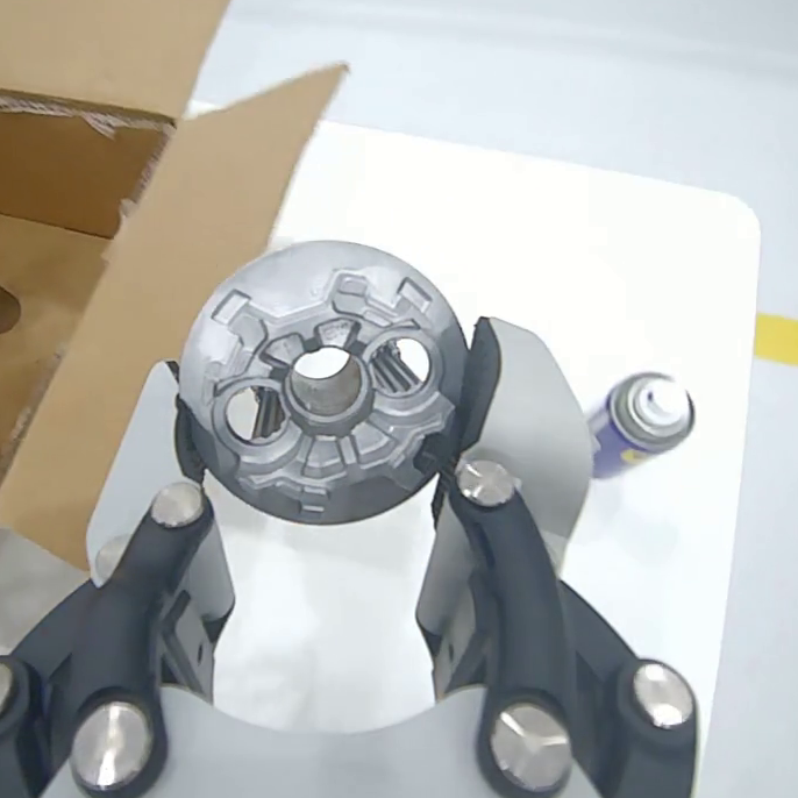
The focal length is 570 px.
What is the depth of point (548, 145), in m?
1.25
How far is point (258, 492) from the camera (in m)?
0.11
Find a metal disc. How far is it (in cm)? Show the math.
Pixel: (321, 392)
Edges: (278, 516), (359, 245)
Size in the image = √((359 − 278)² + (516 − 245)²) = 283 px
True size ≈ 5.4 cm
Distance from the camera = focal length × true size / size in the image = 570 × 5.4 / 283 = 10.9 cm
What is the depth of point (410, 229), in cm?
45.8
